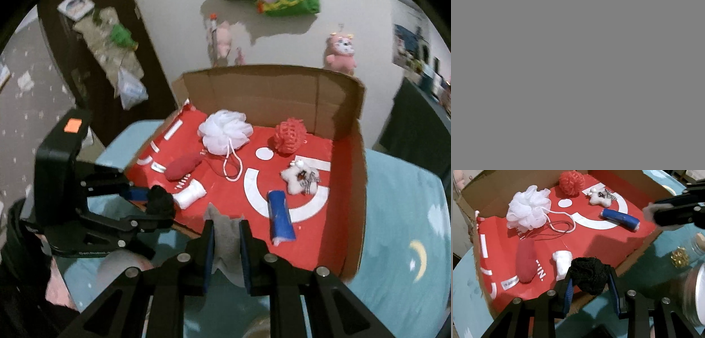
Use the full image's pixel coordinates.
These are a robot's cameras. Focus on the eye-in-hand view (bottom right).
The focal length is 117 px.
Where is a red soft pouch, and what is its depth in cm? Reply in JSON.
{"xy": [525, 262], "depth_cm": 15.7}
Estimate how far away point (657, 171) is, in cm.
36.8
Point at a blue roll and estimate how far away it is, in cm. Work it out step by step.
Position in the image: (620, 218)
Edge pixels: (602, 210), (639, 226)
Apparent span = √((639 − 602)² + (226 − 210)²) = 40 px
Actual span ≈ 7.8 cm
Depth = focal length × actual span ÷ apparent span = 117 × 7.8 ÷ 40 = 22.8 cm
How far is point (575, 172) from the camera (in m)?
0.217
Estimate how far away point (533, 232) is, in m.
0.211
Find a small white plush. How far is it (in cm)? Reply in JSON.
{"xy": [599, 197], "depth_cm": 24.6}
